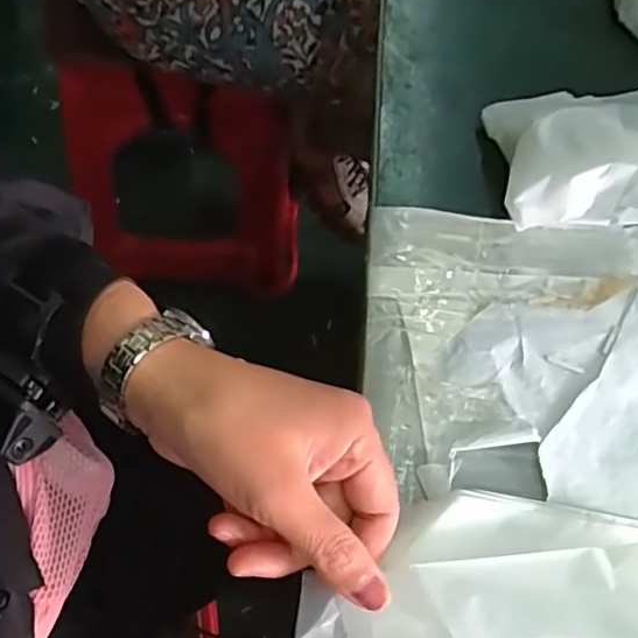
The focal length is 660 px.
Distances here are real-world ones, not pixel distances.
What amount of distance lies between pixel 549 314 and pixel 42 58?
1.306 metres

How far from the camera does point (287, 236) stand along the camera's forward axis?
122.4 centimetres

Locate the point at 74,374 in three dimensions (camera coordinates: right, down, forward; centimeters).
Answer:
(-11.2, 2.6, 29.1)

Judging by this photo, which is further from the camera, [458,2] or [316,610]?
[458,2]

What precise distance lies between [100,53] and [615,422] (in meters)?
0.687

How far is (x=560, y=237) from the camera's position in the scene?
1.334 ft

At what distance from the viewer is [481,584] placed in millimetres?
280

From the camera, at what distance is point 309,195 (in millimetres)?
1155

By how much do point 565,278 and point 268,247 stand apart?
913 mm

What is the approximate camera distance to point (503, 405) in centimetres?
35.2

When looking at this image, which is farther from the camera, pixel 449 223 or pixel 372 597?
pixel 449 223

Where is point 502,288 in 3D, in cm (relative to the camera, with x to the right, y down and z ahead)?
(10.0, -1.4, 38.7)

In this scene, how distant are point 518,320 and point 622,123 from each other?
12.4 centimetres

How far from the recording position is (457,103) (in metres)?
0.454

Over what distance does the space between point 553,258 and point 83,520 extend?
0.305 metres

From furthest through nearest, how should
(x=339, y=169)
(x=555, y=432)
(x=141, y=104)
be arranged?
(x=339, y=169), (x=141, y=104), (x=555, y=432)

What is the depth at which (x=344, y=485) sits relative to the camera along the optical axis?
0.940ft

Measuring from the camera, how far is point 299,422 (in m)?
0.268

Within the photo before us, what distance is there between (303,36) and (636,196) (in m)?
0.427

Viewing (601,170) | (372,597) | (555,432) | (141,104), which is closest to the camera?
(372,597)

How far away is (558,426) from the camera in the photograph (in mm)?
348

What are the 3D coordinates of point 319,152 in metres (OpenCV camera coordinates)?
(-0.005, -0.251, 1.098)
